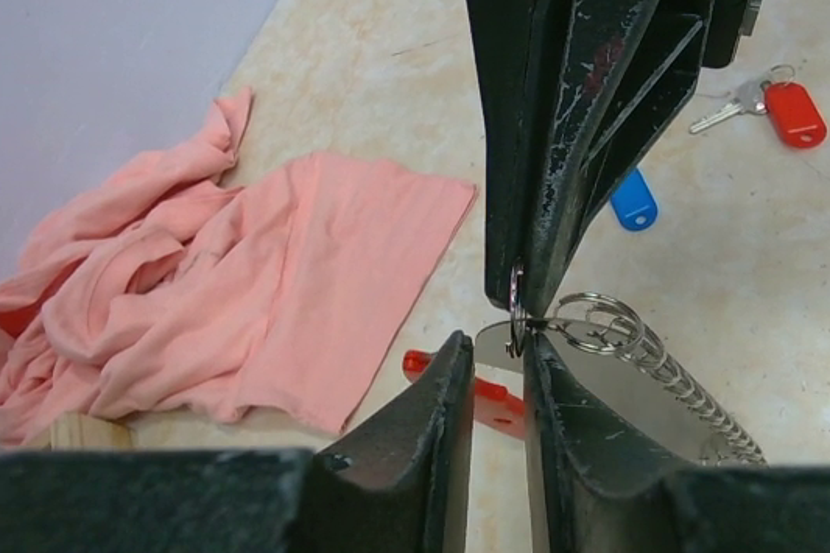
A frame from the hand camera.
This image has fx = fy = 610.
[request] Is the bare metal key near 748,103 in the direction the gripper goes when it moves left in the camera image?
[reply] no
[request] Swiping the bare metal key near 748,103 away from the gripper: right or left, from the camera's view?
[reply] right
